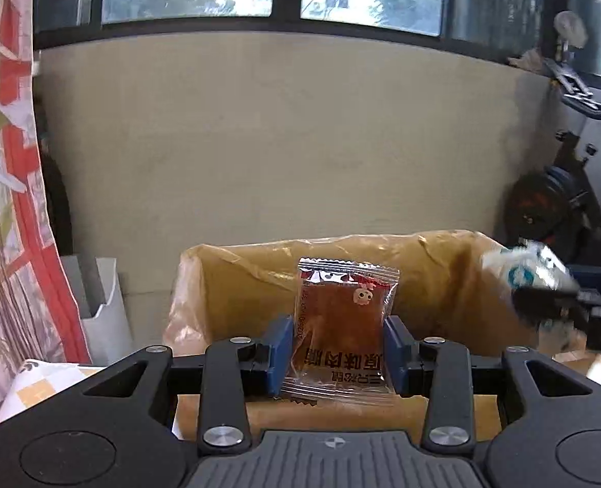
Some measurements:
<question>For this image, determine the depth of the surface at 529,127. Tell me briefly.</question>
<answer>About 5.5 ft from the camera.</answer>
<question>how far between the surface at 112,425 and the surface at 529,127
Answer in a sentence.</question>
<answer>I'd say 6.9 ft.</answer>
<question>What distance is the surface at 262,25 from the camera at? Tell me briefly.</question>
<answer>4.2 ft or so.</answer>
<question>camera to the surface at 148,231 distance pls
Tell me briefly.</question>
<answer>4.6 ft.</answer>
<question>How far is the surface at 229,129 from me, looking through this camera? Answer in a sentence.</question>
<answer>The surface at 229,129 sits about 4.3 ft away.</answer>
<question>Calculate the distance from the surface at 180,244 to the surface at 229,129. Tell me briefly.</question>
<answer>1.6 ft</answer>
